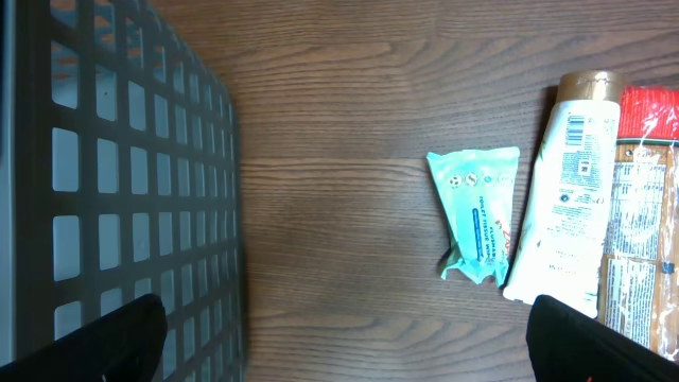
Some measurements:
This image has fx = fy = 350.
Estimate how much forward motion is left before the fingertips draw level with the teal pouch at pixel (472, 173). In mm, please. 220 mm.
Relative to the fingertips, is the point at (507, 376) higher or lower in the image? Lower.
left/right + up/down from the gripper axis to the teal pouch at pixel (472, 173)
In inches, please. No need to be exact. Right 5 in, then down 2 in.
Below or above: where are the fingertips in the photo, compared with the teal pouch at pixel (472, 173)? Below.
